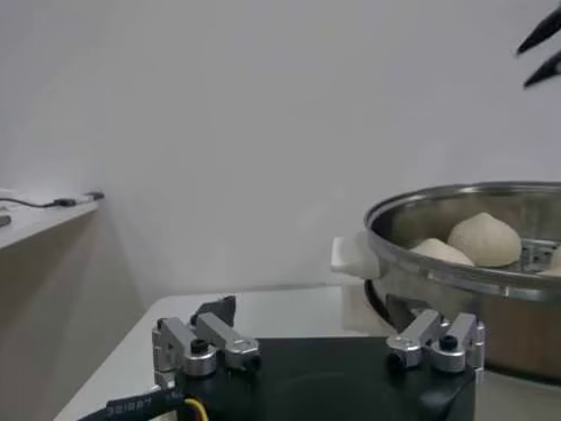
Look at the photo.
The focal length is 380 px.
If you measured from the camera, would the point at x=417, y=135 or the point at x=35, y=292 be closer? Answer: The point at x=417, y=135.
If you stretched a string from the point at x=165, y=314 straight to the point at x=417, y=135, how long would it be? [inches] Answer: 21.5 inches.
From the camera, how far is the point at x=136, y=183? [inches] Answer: 28.1 inches.
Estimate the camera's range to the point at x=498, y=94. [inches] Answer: 24.0 inches.
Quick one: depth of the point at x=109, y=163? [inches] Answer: 27.9 inches.
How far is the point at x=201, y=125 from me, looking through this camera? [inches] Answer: 26.6 inches.
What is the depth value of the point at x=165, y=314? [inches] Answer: 26.8 inches.
